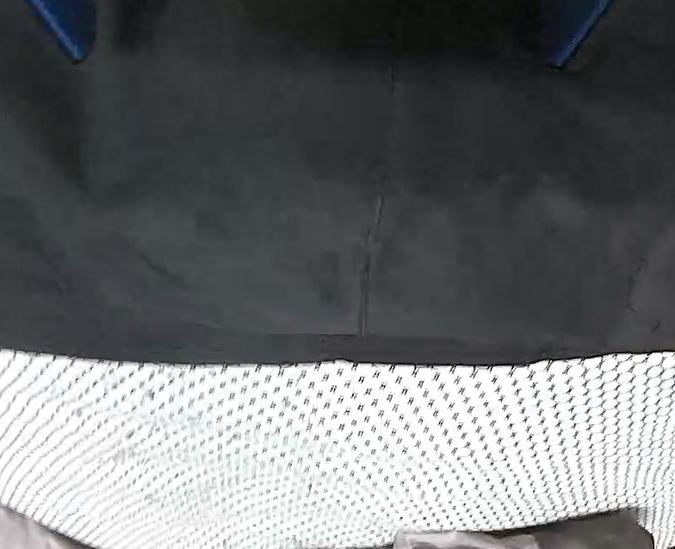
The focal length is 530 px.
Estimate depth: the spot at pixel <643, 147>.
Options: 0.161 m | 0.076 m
0.161 m

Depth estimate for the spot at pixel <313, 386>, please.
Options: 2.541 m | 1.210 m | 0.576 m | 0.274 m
0.274 m

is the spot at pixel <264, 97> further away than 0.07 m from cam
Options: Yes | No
Yes

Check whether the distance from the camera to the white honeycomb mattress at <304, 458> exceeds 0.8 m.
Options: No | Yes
No

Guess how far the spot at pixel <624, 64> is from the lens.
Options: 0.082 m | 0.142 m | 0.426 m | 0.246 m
0.142 m

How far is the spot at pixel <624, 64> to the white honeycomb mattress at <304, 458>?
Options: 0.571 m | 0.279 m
0.279 m

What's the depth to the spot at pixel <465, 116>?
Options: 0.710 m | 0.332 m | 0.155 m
0.155 m

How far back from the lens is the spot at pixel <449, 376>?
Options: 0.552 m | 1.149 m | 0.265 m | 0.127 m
0.265 m

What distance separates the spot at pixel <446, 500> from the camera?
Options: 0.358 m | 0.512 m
0.358 m

